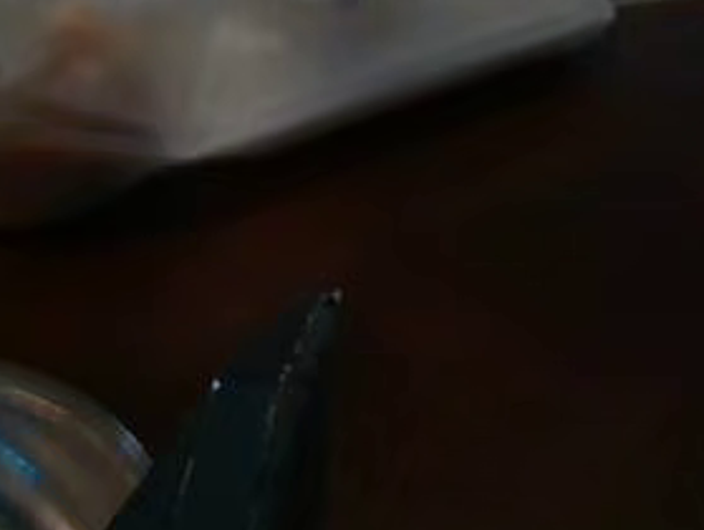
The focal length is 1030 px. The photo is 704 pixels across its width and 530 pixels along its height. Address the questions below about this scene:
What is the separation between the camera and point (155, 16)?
0.332 metres

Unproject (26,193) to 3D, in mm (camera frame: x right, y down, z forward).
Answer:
(-110, -25, 361)

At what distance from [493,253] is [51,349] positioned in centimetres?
14.4

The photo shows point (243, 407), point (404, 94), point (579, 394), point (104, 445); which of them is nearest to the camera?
point (243, 407)

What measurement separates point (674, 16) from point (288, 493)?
372 mm

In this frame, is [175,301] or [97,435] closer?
[97,435]

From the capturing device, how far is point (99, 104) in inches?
13.13

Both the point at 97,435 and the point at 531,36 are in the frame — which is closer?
the point at 97,435

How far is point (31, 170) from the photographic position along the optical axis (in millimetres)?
350

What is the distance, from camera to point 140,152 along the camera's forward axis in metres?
0.345

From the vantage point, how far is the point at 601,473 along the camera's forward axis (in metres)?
0.269

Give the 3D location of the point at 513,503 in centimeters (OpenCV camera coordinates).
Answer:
(4.2, 6.1, 26.8)

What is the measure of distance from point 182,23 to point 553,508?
189 mm

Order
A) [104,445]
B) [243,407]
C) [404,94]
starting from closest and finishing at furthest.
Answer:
[243,407], [104,445], [404,94]

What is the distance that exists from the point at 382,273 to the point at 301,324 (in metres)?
0.236

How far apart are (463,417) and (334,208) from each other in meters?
0.102

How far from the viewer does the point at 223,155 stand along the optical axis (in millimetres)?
354

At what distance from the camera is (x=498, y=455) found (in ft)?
0.917

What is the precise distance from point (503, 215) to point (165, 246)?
0.117 m

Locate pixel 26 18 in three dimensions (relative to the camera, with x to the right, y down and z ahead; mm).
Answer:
(-102, -77, 328)

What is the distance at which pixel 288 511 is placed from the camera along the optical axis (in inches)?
3.27

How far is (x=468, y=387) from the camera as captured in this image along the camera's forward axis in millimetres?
297

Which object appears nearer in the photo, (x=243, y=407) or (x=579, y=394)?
(x=243, y=407)
